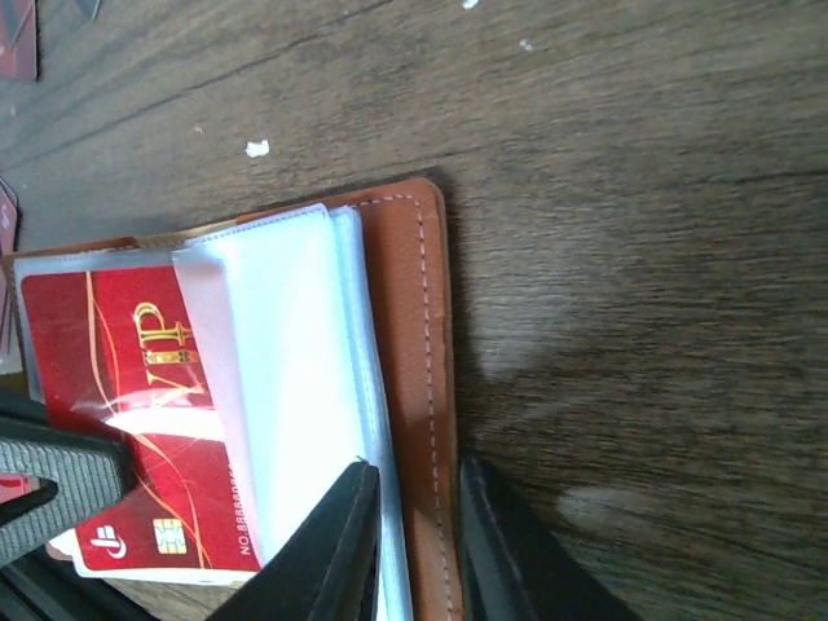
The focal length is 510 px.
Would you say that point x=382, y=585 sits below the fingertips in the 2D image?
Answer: Yes.
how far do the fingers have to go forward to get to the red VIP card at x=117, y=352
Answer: 3.8 cm.
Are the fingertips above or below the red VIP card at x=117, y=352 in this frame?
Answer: Below.
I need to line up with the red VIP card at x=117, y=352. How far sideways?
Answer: 7.7 cm to the left.
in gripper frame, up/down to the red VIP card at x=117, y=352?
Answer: 0.8 cm up.
